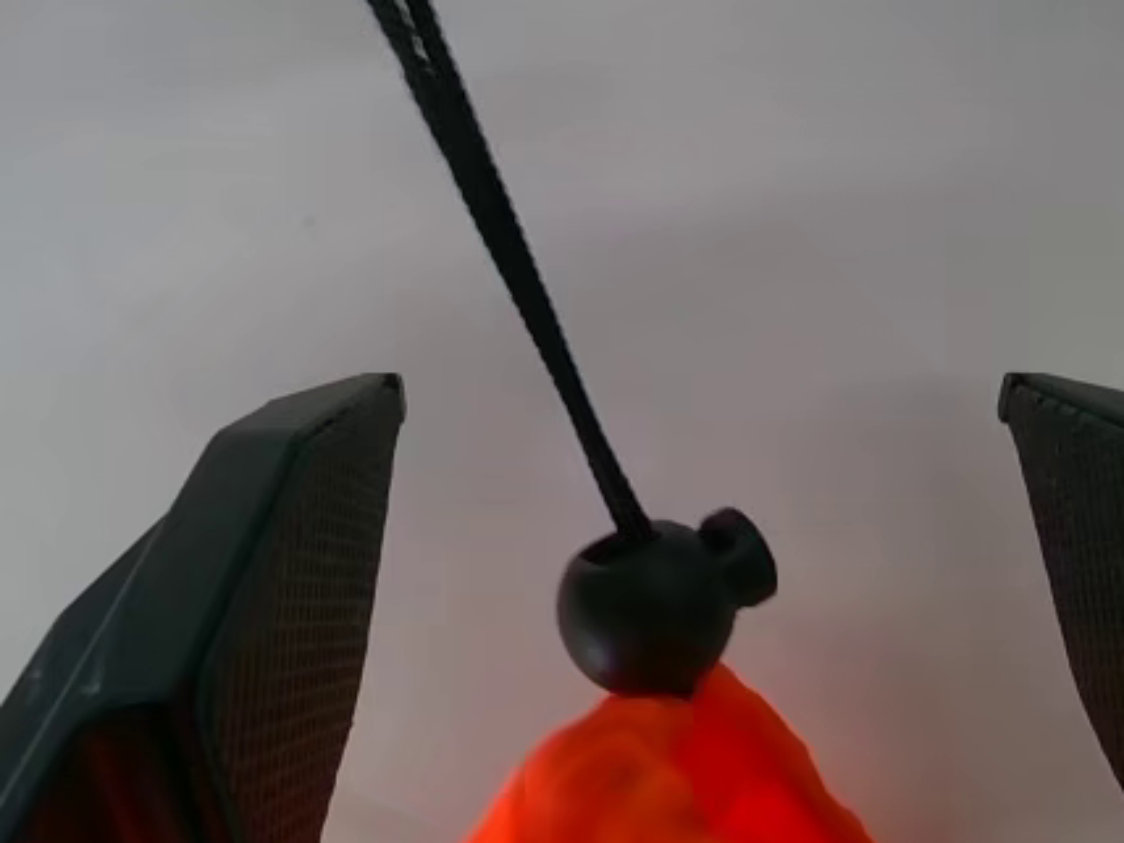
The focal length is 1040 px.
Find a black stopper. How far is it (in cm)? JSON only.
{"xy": [647, 607], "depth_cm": 9.7}
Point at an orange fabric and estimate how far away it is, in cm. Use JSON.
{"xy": [670, 828], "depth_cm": 9.5}
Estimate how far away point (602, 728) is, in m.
0.102
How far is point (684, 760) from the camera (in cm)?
10.1
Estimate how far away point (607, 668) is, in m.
0.099
